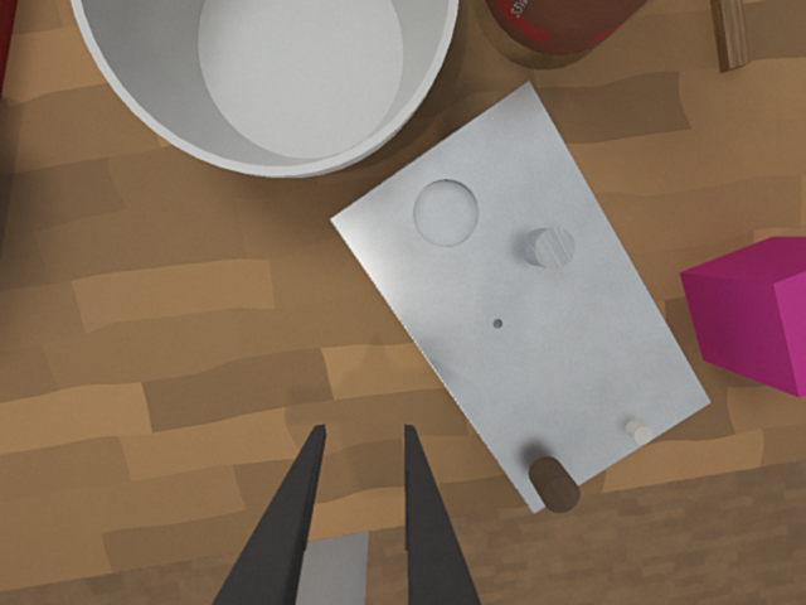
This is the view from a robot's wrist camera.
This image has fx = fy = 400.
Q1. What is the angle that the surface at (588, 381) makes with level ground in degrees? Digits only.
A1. 0

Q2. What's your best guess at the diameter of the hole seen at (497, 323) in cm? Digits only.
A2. 0.4

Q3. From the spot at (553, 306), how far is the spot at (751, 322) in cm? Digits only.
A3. 8.2

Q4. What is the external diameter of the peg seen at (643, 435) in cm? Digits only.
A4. 0.8

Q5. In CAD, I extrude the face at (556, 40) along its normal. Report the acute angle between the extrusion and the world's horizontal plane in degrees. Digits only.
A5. 0

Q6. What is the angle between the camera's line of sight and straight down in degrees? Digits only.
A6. 10

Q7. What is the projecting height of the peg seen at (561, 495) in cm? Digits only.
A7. 1.6

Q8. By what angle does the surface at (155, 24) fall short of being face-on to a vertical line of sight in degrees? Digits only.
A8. 74

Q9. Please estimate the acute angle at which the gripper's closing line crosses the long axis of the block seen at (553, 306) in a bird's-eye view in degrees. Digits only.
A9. 55

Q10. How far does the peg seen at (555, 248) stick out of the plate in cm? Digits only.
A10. 1.5

